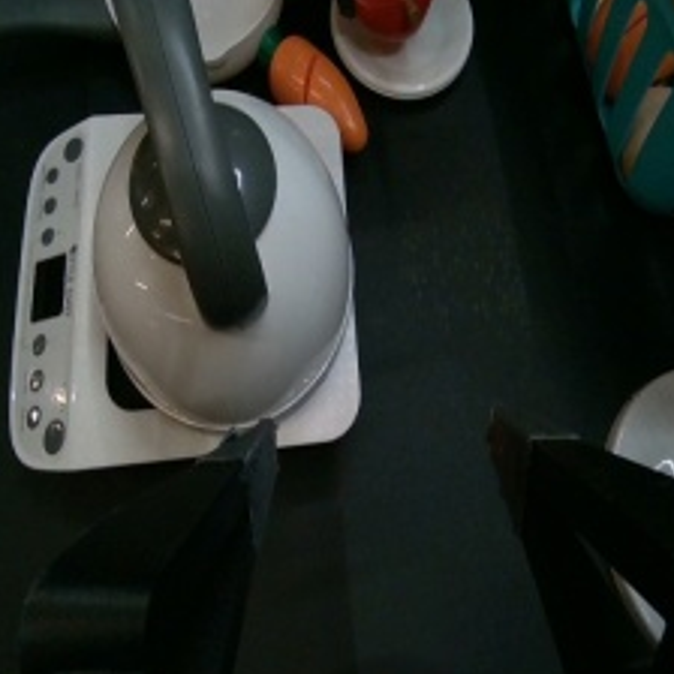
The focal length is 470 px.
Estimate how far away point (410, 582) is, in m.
0.259
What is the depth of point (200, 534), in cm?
8.8
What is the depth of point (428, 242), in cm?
31.0
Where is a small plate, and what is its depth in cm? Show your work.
Pixel: (431, 58)
Edges: (339, 51), (471, 44)
Size in the image = sqrt((471 - 339)^2 + (51 - 44)^2) = 132 px
Physical size ≈ 9.5 cm
Distance from the camera = focal length * physical size / size in the image = 470 * 9.5 / 132 = 33.8 cm
